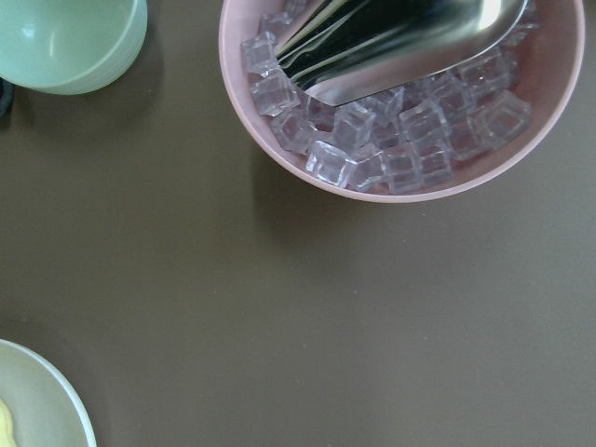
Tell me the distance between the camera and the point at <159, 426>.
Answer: 32.0 centimetres
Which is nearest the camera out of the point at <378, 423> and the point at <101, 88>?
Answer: The point at <378, 423>
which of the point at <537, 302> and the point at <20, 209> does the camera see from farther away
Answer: The point at <20, 209>
